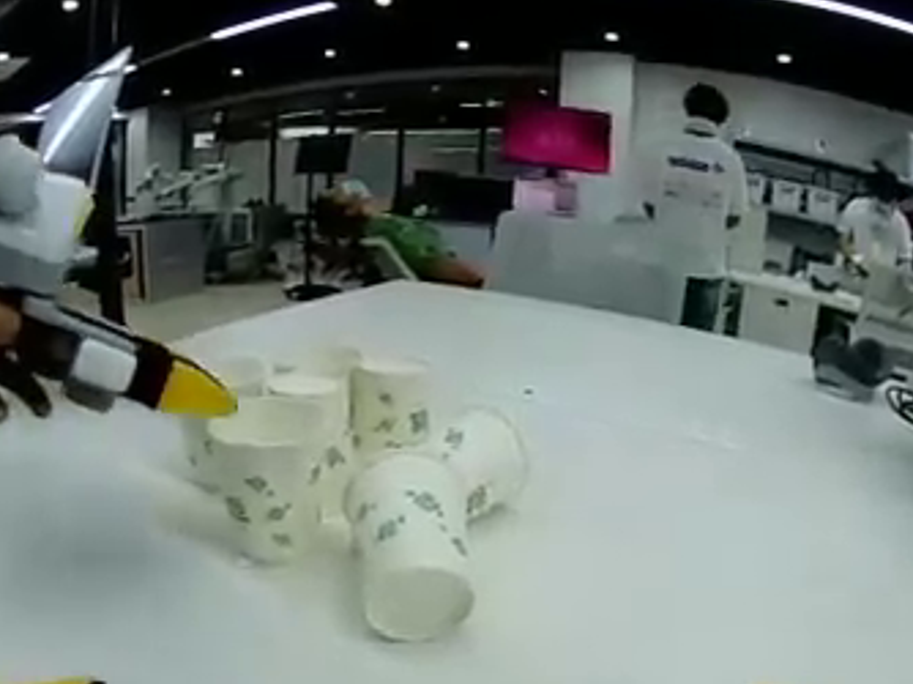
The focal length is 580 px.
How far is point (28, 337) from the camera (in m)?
0.24
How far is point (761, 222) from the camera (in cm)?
251.0
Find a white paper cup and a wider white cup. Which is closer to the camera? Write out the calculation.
White paper cup: pixel (482, 450), depth ≈ 36.4 cm
Wider white cup: pixel (244, 370), depth ≈ 42.0 cm
Comparison: 36.4 < 42.0
Closer to the camera: white paper cup
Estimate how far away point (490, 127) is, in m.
4.96
